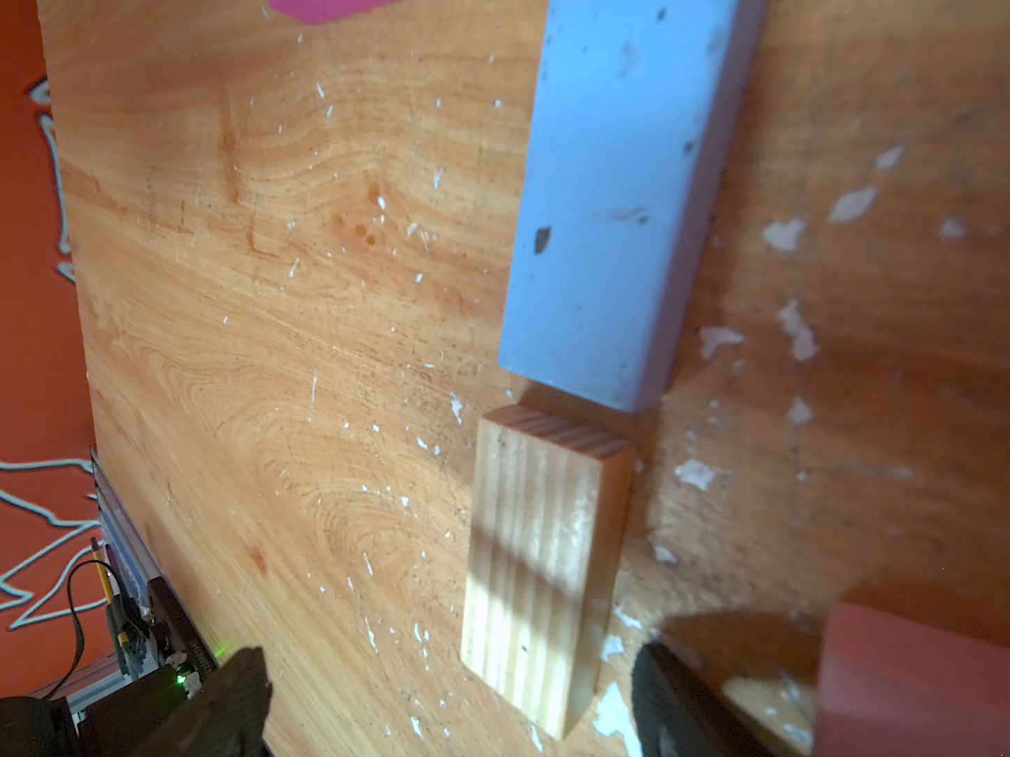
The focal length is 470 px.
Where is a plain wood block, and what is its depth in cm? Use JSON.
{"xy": [552, 466], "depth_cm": 8.8}
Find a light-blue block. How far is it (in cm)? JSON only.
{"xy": [645, 67], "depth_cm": 6.7}
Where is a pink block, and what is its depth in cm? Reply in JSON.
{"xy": [963, 735], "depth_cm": 5.7}
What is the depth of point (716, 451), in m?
0.084
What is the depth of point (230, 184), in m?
0.189
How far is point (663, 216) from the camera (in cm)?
6.9
